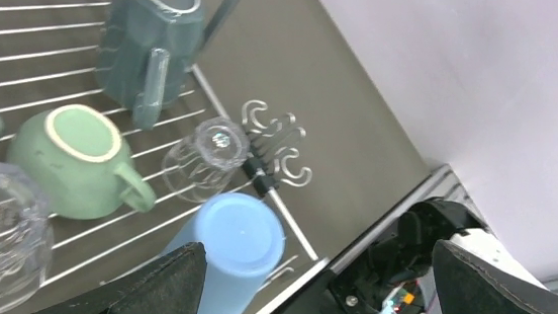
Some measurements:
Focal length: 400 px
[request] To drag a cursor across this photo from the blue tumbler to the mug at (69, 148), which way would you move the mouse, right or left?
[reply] left
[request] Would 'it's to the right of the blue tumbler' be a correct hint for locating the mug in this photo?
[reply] no
